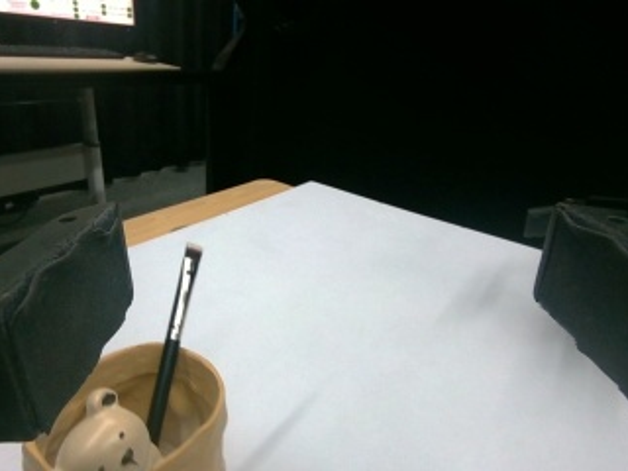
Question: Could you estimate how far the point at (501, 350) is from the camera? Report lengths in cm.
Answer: Maybe 35.5 cm.

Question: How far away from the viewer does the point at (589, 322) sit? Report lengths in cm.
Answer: The camera is 7.6 cm from the point at (589, 322).

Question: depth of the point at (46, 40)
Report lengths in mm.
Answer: Estimated at 1724 mm.

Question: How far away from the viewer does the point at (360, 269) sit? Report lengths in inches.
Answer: The camera is 17.9 in from the point at (360, 269).

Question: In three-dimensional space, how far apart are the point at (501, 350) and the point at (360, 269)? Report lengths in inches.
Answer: That's roughly 6.2 in.

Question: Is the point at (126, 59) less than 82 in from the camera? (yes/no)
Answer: yes

